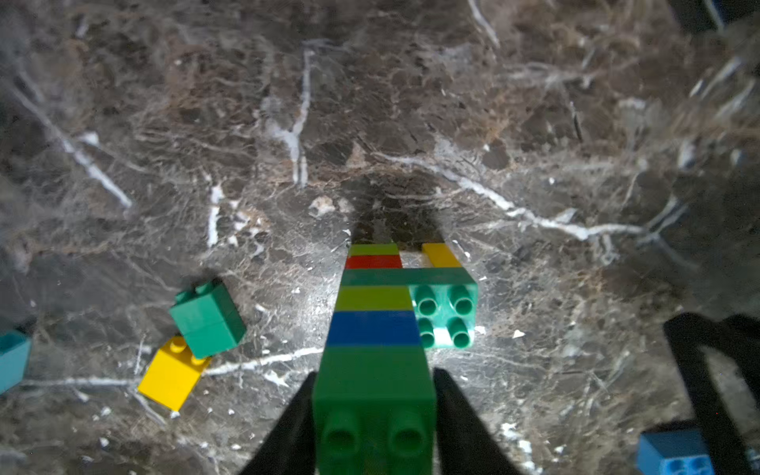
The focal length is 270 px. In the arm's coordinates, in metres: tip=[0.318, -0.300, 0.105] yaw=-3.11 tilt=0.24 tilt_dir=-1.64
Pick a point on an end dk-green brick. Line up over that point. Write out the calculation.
End dk-green brick: pixel (371, 394)
Where the gripper would land: (370, 276)
Offset right in the image ≈ 0.000 m
Offset up in the image ≈ 0.017 m (as if seen from straight overhead; perspective puts the point's pixel below the landing spot)
Image right, in the arm's axes = (cos(yaw), sin(yaw)) = (cos(-3.11), sin(-3.11)) = (-1.000, -0.032)
Image up, in the arm's axes = (-sin(yaw), cos(yaw)) = (0.032, -1.000)
Move = offset right · image right + offset up · image up = 0.000 · (-1.000, -0.032) + 0.017 · (0.032, -1.000) = (0.001, -0.017) m
New position = tip + move = (0.318, -0.300) + (0.001, -0.017) = (0.319, -0.317) m
Distance to move = √(0.001² + (-0.017)²) = 0.017 m
Already lined up (within 0.02 m)? 0.017 < 0.02, so yes
